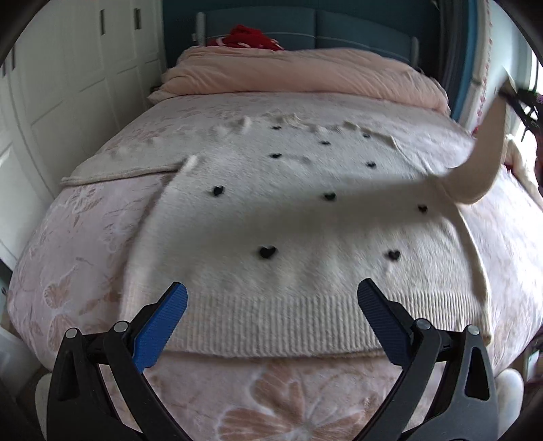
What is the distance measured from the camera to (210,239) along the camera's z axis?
0.232 metres

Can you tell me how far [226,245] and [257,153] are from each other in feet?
0.691

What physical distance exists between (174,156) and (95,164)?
0.244 metres

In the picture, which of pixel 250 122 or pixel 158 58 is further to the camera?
pixel 158 58

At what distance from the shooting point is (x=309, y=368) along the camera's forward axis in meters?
0.148

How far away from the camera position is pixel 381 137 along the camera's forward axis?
1.448ft

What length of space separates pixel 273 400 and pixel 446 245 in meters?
0.291

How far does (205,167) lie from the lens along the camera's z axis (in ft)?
1.103

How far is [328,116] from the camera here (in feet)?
1.786

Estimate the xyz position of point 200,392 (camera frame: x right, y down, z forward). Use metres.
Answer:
(-0.061, 0.149, 0.128)

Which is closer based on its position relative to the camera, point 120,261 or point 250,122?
point 120,261

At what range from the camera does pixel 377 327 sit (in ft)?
0.256

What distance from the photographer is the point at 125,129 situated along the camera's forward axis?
20.64 inches

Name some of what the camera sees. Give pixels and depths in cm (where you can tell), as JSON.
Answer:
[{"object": "pink floral blanket", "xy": [85, 244]}, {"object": "cream sweater", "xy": [288, 217], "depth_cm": 25.6}, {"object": "folded pink duvet", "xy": [299, 75], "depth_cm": 71.9}]

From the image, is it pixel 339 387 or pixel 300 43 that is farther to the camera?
pixel 300 43

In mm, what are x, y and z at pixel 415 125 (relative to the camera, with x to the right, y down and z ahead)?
(568, -375, 610)

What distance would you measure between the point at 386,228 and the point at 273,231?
0.148m

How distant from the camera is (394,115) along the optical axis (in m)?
0.654
